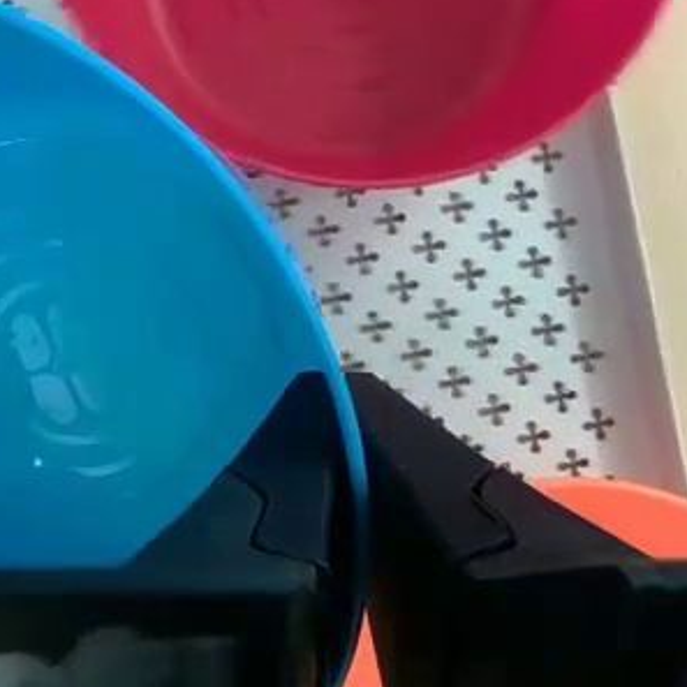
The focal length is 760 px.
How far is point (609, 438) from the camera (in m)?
0.176
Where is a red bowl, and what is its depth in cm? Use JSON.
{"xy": [373, 21], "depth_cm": 17.8}
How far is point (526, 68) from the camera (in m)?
0.171
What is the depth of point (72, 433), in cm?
13.8
